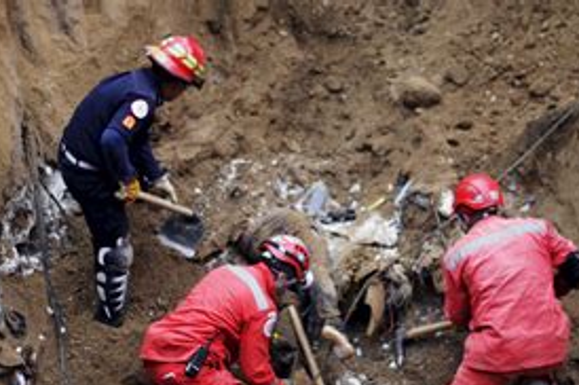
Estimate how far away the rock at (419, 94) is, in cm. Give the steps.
Edges: (391, 95), (440, 90)
Real span ≈ 40.1 cm
Span in the image = sqrt((440 - 391)^2 + (95 - 90)^2) = 49 px
Focal length ≈ 1160 px
Depth = focal length * real span / span in the image = 1160 * 40.1 / 49 = 949.3 cm
